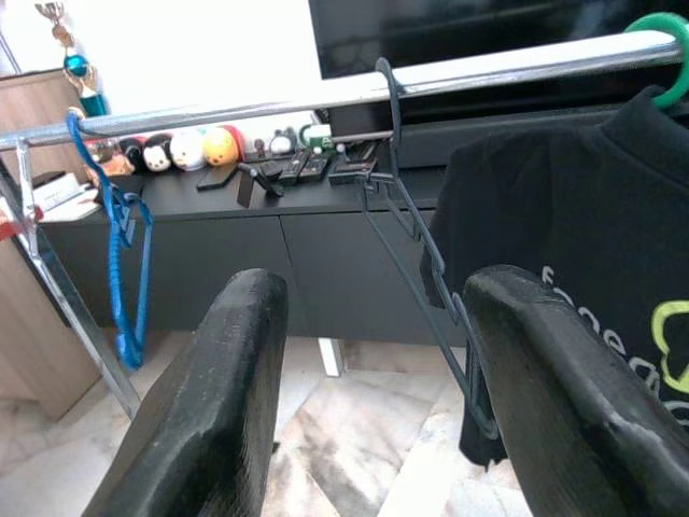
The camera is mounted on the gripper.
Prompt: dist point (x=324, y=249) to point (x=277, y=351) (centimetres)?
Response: About 79.2 centimetres apart.

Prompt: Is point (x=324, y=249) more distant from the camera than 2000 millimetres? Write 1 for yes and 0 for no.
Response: 0

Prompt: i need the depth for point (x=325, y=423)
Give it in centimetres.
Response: 103.8 centimetres.

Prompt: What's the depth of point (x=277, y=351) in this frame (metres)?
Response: Depth: 0.086 metres.

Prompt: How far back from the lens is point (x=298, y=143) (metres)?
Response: The depth is 1.150 metres.

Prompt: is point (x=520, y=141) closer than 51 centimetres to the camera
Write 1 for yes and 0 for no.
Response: 1

